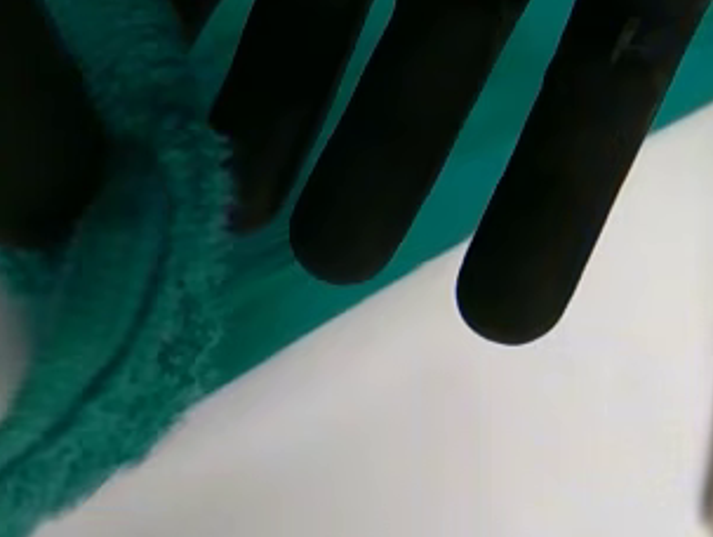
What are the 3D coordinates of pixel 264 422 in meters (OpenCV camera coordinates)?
(-0.022, 0.037, 0.222)

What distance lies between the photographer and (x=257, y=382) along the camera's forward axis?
220 mm

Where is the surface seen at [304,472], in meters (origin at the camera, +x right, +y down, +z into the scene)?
(-0.013, 0.050, 0.228)

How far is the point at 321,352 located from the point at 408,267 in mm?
33

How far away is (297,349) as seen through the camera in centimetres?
22.6

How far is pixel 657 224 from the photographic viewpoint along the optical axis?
30.2cm

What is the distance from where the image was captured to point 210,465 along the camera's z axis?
21.3cm

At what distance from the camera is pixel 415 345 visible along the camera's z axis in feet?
0.811

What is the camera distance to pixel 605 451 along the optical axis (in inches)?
11.39

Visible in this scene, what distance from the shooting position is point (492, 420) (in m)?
0.264

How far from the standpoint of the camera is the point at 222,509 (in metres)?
0.215

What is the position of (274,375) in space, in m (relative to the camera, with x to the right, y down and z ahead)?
(-0.020, 0.026, 0.223)

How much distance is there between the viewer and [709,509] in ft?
1.038

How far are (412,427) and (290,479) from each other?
0.128 ft
